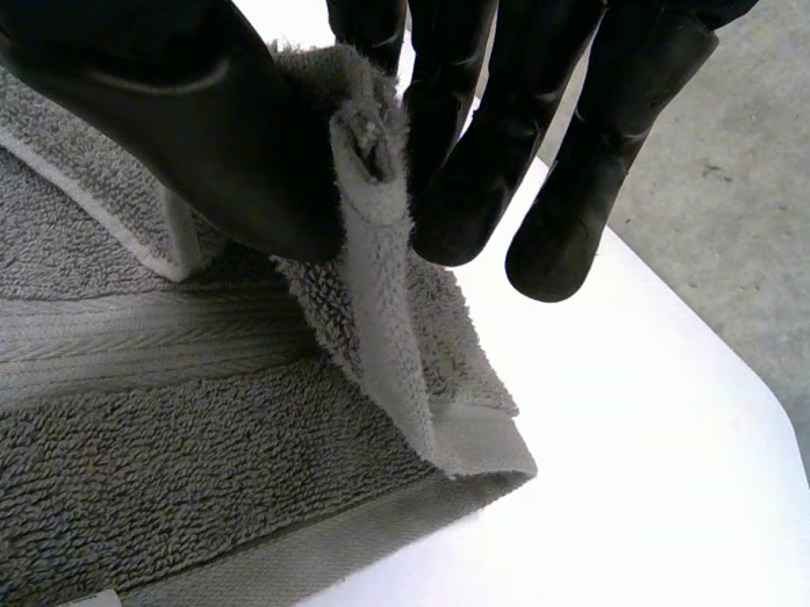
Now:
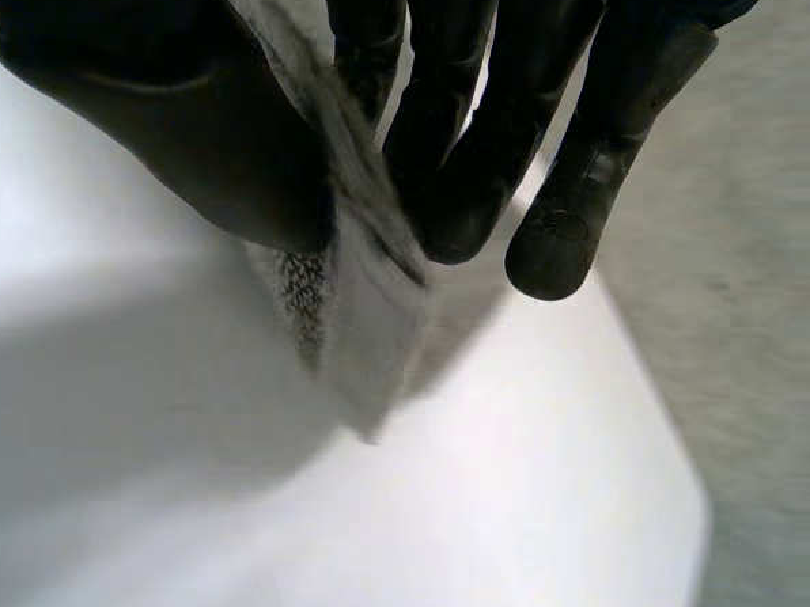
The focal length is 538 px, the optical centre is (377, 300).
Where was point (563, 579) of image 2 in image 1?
[680, 532]
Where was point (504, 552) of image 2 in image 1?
[607, 523]
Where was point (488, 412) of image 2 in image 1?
[530, 371]
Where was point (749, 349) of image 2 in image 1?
[768, 225]
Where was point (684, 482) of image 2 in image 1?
[750, 387]
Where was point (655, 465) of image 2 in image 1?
[717, 377]
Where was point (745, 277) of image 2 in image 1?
[738, 151]
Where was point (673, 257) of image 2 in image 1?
[655, 157]
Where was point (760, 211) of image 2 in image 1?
[729, 77]
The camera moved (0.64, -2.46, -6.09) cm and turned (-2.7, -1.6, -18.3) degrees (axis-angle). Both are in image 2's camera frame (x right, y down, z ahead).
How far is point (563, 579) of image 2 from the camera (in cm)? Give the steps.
Same point in image 1: (680, 532)
Lens distortion: small
Corrected for the turn = (680, 532) rotated by (2.7, 1.6, 18.3) degrees = (609, 590)
Parallax in x = 609 − 563 = 46 px
Pixels from centre = 609 − 377 = 232 px
Depth = (focal length × move right − pixels from centre × move ahead) ÷ parallax = (538 × 0.64 − 232 × (-6.09)) ÷ 46 = (344.32 − (-1412.88)) ÷ 46 = 1757.2 ÷ 46 = 38.2 cm
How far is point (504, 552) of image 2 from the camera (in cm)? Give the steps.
Same point in image 1: (607, 523)
Lens distortion: small
Corrected for the turn = (607, 523) rotated by (2.7, 1.6, 18.3) degrees = (542, 558)
Parallax in x = 542 − 504 = 38 px
Pixels from centre = 542 − 377 = 165 px
Depth = (focal length × move right − pixels from centre × move ahead) ÷ parallax = (538 × 0.64 − 165 × (-6.09)) ÷ 38 = (344.32 − (-1004.85)) ÷ 38 = 1349.17 ÷ 38 = 35.5 cm
